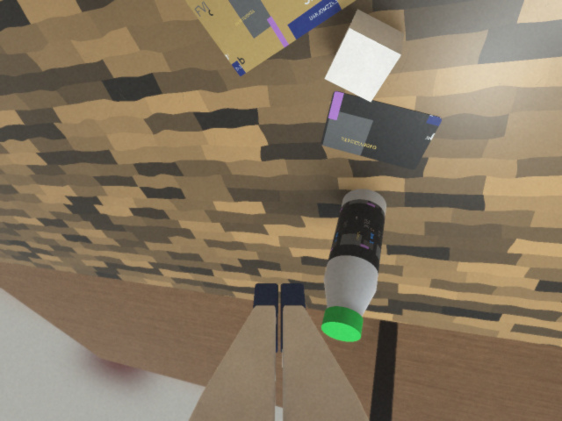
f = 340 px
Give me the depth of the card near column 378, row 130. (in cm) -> Its depth is about 28.1 cm.
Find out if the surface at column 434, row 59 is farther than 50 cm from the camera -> no
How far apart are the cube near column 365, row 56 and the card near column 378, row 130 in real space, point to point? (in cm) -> roughly 8.2 cm
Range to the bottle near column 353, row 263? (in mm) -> Maybe 273 mm.
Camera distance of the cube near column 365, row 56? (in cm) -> Approximately 21.0 cm.
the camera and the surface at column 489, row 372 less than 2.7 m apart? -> yes
